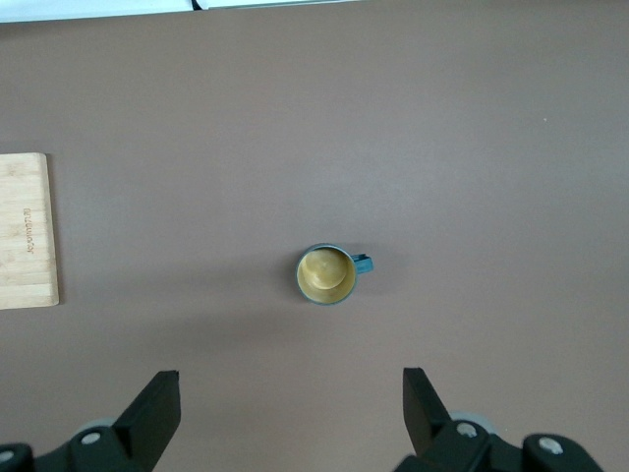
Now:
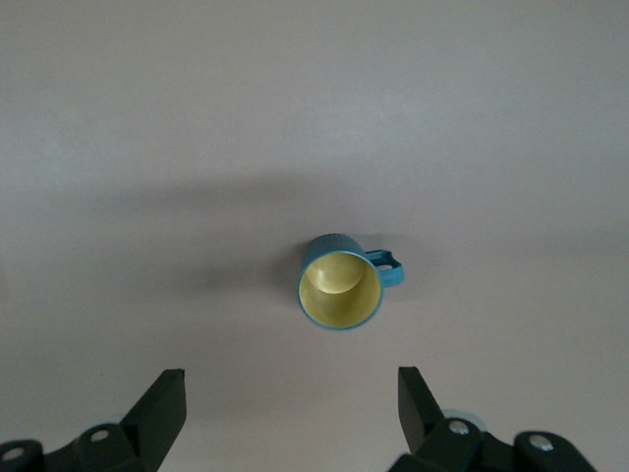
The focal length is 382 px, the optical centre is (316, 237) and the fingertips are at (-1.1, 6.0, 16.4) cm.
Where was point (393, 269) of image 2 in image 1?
[364, 260]
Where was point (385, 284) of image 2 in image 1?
[359, 271]
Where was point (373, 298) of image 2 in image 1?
[351, 282]
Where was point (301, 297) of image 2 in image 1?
[299, 282]
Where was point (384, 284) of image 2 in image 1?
[358, 271]
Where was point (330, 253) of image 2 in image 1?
[319, 249]
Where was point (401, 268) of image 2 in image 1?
[370, 259]
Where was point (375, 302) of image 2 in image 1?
[352, 284]
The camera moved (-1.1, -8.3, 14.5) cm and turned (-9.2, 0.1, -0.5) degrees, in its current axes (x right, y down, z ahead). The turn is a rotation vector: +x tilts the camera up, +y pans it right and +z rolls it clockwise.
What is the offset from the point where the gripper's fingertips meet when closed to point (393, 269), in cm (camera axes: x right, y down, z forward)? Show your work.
Same point in image 1: (364, 260)
Lens distortion: small
Corrected for the turn = (364, 260) rotated by (9.2, -0.1, 0.5) degrees = (364, 199)
Disparity in y = 199 - 269 = -70 px
Pixels from centre = 199 - 237 = -38 px
Depth = (focal length * move down - pixels from centre * move ahead) / disparity = (382 * (-8.3) - (-38) * 14.5) / (-70) = (-3170.6 - (-551)) / (-70) = -2619.6 / (-70) = 37.4 cm
Right of the camera = (x - centre x) * depth / focal length = (393 - 316) * 37.4 / 382 = 7.5 cm
Down from the camera = (y - centre y) * depth / focal length = (269 - 237) * 37.4 / 382 = 3.1 cm
Offset = (right, down, depth) - fingertips = (7.5, 3.1, 37.4) - (-1.1, 6.0, 16.4) = (8.6, -2.9, 21.0) cm
Between the fingers? no
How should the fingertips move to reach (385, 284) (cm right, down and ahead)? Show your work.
Same point in image 1: (359, 271)
Lens distortion: small
Corrected for the turn = (359, 271) rotated by (9.2, -0.1, 0.5) degrees = (358, 210)
Disparity in y = 210 - 284 = -74 px
Pixels from centre = 210 - 237 = -27 px
Depth = (focal length * move down - pixels from centre * move ahead) / disparity = (382 * (-8.3) - (-27) * 14.5) / (-74) = (-3170.6 - (-391.5)) / (-74) = -2779.1 / (-74) = 37.6 cm
Right of the camera = (x - centre x) * depth / focal length = (385 - 316) * 37.6 / 382 = 6.8 cm
Down from the camera = (y - centre y) * depth / focal length = (284 - 237) * 37.6 / 382 = 4.6 cm
Offset = (right, down, depth) - fingertips = (6.8, 4.6, 37.6) - (-1.1, 6.0, 16.4) = (7.9, -1.4, 21.2) cm
Between the fingers? no
